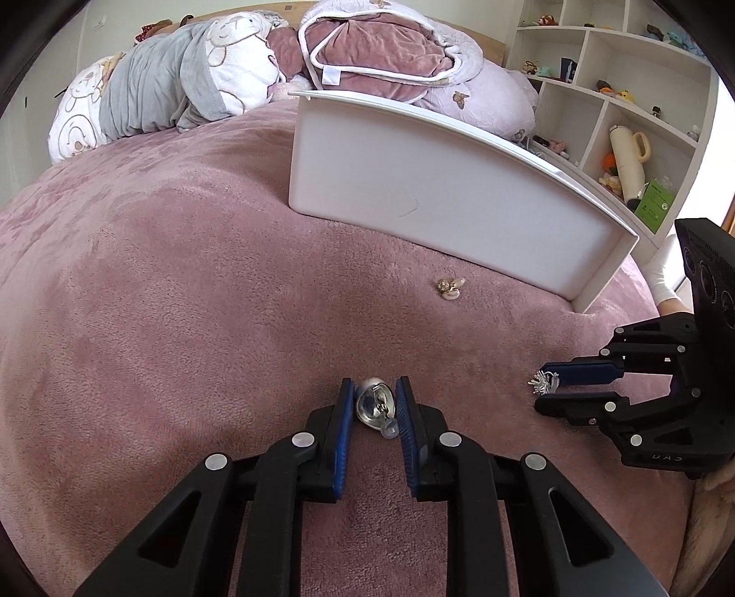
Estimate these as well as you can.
[request] How far is it from the surface at (357, 546) over to the surface at (323, 149)? Report lengths in meters. Tell me briefly.
[reply] Roughly 0.221 m in a straight line.
[request] Work out how far the surface at (161, 446) is from the surface at (427, 517). Report lengths in meters. Tell me briefly.
[reply] Roughly 0.102 m in a straight line.
[request] Let me check the distance from the surface at (377, 427) to the surface at (177, 228). Report lengths in meters. Tell me briefly.
[reply] They're about 0.149 m apart.
[request] Quick one: the surface at (323, 149) nearer the lens than the surface at (427, 517)? True or false?
[reply] False
[request] What's the distance from my viewpoint to the surface at (161, 446)? Report lengths in meters. Tell me briefly.
[reply] 0.067 m from the camera.
[request] farther from camera: the surface at (177, 228) than the surface at (357, 546)? True or false?
[reply] True
[request] What's the camera depth reading for the surface at (579, 432)? Report lengths in meters. Tell me briefly.
[reply] I'd say 0.125 m.
[request] For this image, determine the depth of the surface at (377, 427). Report lengths in meters. Tell me briefly.
[reply] 0.112 m from the camera.
